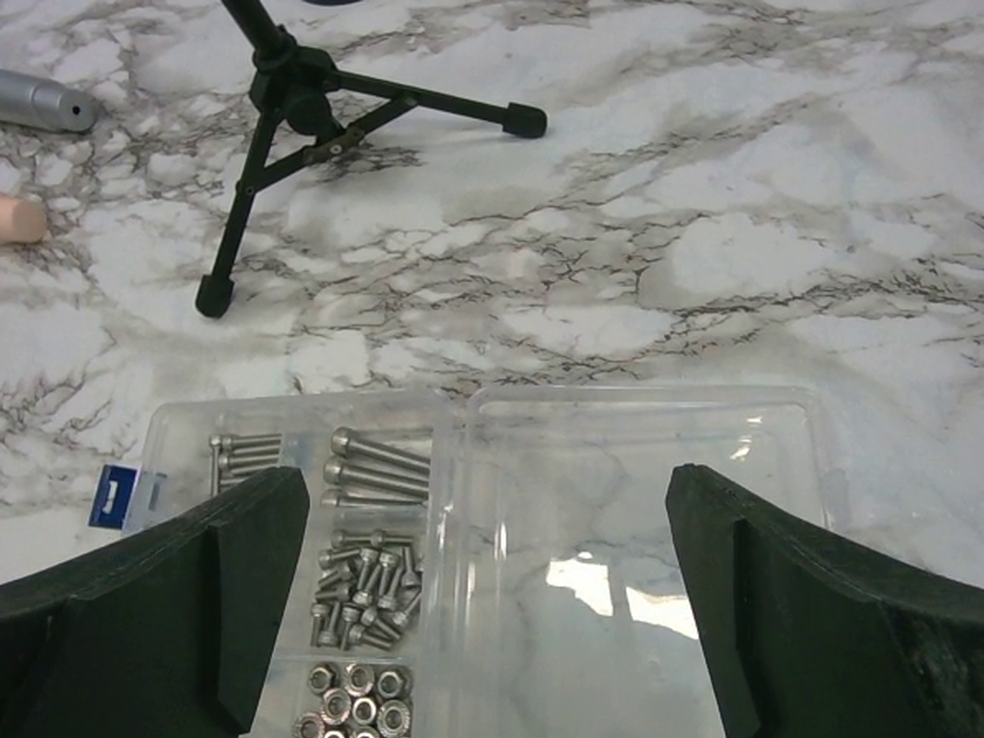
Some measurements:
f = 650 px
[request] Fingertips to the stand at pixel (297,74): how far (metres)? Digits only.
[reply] 0.243
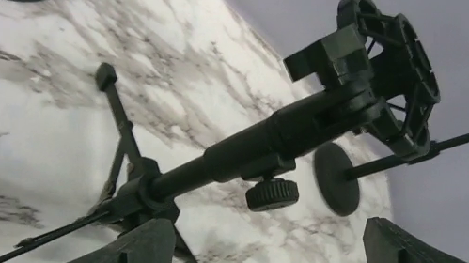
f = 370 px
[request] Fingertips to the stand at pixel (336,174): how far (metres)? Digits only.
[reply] 0.376
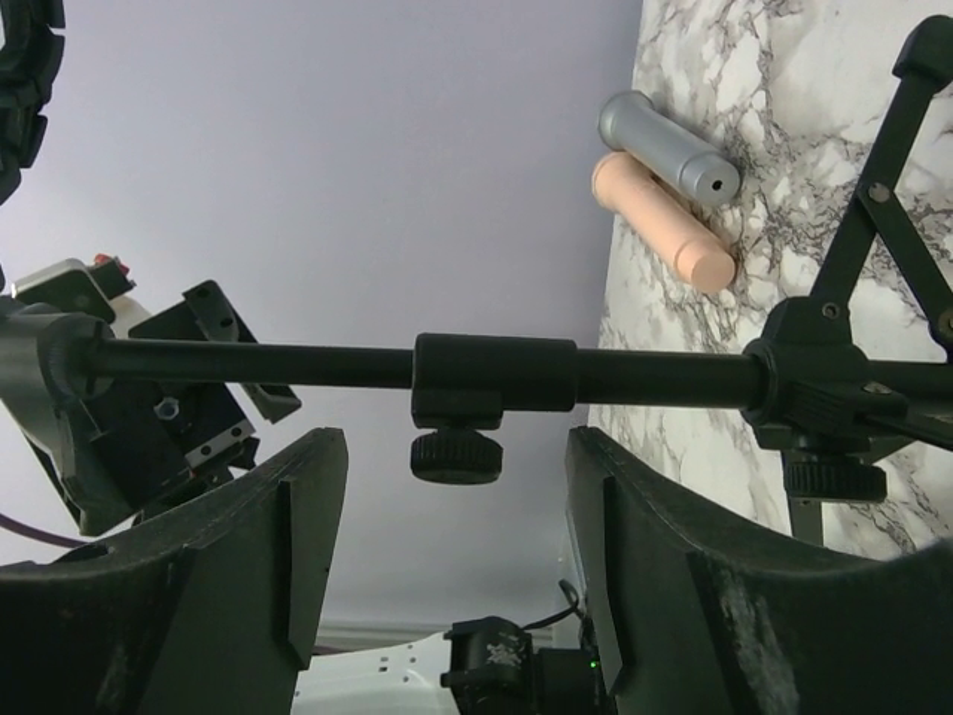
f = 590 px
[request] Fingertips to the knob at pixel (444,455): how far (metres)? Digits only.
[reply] 0.017
